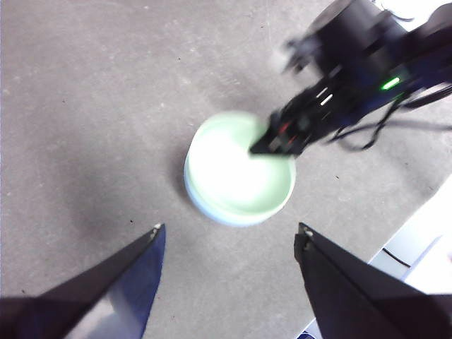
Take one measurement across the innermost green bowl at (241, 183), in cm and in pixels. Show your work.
Physical size ≈ 13.9 cm
Edges: (202, 125), (276, 211)
Apparent size = √((276 − 202)² + (211 − 125)²) = 113 px
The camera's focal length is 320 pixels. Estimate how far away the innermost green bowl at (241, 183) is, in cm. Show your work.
Depth = focal length × physical size ÷ apparent size = 320 × 13.9 ÷ 113 = 39.4 cm
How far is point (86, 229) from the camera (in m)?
0.435
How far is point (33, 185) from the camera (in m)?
0.452
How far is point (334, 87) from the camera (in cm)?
32.9
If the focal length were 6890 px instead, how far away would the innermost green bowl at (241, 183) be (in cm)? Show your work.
Depth = focal length × physical size ÷ apparent size = 6890 × 13.9 ÷ 113 = 847.5 cm
